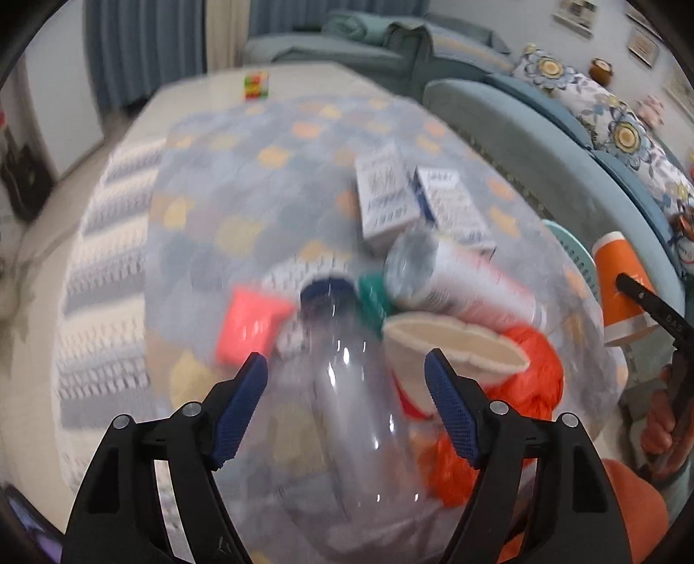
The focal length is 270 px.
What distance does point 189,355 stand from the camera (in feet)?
0.571

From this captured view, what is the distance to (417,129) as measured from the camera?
16.96 inches

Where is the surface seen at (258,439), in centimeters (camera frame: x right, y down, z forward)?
(-6.0, 10.2, 15.1)

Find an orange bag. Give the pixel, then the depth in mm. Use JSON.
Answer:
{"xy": [529, 378], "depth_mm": 148}

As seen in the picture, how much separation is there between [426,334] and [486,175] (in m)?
0.379

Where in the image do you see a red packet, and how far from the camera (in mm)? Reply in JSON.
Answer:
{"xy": [247, 321], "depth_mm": 164}

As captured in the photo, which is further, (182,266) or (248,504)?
(182,266)

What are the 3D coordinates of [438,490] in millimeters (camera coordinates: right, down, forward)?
(62, 138, 136)

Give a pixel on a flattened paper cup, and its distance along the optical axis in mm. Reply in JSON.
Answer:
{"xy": [456, 343], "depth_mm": 132}

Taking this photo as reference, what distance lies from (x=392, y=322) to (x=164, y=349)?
176 millimetres

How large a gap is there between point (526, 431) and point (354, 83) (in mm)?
841

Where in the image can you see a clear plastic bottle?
[347,412]

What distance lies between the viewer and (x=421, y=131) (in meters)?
0.431

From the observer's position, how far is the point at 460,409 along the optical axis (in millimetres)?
74

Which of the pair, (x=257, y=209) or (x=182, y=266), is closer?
(x=182, y=266)

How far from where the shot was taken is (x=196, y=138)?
338 mm

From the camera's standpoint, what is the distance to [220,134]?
0.344m

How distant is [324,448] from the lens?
155mm

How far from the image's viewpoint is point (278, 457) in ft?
0.481

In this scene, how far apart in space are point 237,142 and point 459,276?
367mm

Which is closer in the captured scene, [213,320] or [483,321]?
[483,321]
